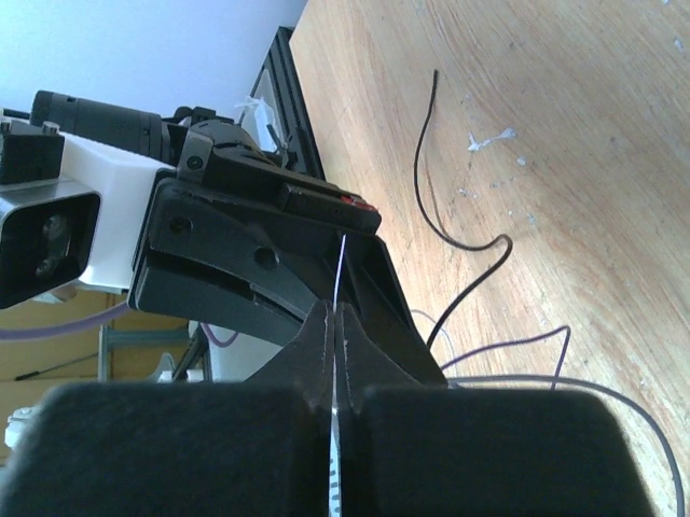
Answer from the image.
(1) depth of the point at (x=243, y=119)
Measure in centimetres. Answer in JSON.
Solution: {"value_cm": 76.3}
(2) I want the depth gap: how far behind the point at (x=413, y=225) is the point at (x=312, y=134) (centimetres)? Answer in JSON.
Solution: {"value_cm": 17.9}
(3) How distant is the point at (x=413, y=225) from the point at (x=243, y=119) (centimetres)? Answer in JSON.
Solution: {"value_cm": 52.4}
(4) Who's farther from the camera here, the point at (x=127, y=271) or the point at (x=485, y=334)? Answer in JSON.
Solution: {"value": "point at (x=485, y=334)"}
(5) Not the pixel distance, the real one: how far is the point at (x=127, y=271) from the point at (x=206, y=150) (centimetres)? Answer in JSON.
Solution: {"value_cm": 6.0}
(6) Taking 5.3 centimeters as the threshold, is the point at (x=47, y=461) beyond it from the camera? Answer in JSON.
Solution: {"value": false}
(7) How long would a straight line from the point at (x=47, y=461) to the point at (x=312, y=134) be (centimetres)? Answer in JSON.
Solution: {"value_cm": 53.9}
